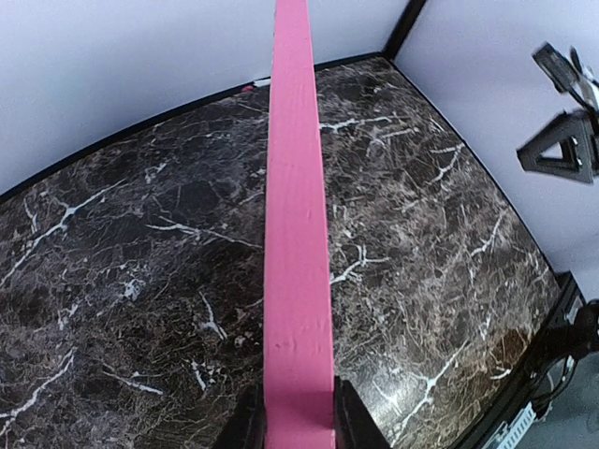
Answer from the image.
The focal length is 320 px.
Distance (the rail at 298,235, point 238,199) (millimeters) = 374
the rail at 298,235 depth (from camera) (millimeters) = 107
distance between point 441,334 and point 197,275 (millimeters) = 376
nearest to cam (point 180,111|point 343,323) = point 343,323
